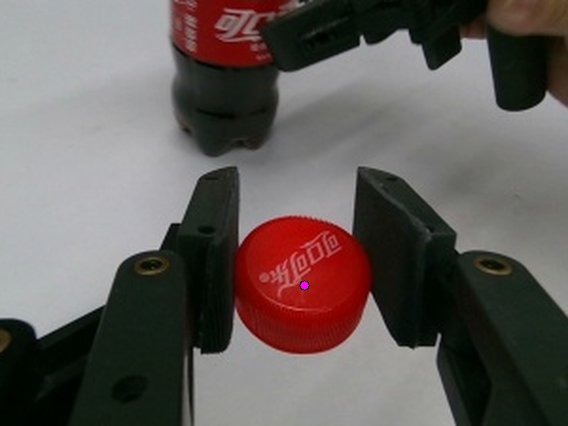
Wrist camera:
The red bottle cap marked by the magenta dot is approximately 29 millimeters in width.
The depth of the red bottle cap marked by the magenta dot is 85 millimeters.
